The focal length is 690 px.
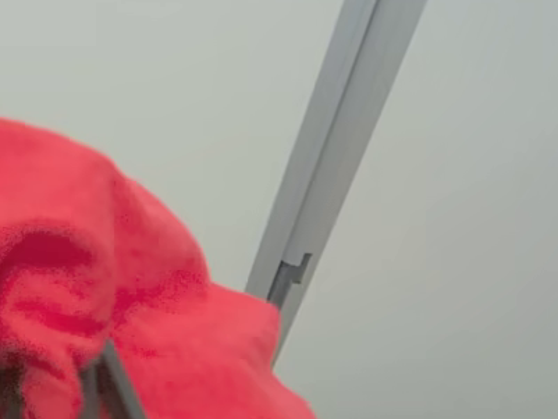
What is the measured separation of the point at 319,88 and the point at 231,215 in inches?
4.85

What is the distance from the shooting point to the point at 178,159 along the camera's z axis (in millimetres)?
579

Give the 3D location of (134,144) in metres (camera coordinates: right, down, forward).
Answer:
(-0.115, -0.055, 0.559)

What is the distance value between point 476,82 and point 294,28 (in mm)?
172

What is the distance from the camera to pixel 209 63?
0.557m

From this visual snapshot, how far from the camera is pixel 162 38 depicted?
534mm

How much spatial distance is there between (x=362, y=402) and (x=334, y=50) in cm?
38.6

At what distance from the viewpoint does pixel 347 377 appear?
2.478 ft

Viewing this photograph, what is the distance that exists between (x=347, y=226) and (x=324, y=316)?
0.323 ft

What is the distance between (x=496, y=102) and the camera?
66.7 cm

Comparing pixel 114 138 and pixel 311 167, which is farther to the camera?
pixel 311 167

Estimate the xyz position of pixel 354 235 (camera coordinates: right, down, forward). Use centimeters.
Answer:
(6.5, 2.6, 67.9)

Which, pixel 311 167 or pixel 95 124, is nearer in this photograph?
pixel 95 124

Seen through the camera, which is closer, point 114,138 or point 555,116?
point 114,138

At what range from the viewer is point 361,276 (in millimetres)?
702

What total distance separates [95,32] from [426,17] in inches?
10.33

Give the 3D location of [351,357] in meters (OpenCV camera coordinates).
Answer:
(0.073, 0.153, 0.745)

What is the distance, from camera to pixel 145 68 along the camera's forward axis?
539 mm

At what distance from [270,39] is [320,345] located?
1.034ft

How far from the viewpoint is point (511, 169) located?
70.4 cm

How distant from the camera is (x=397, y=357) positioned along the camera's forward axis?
30.09 inches
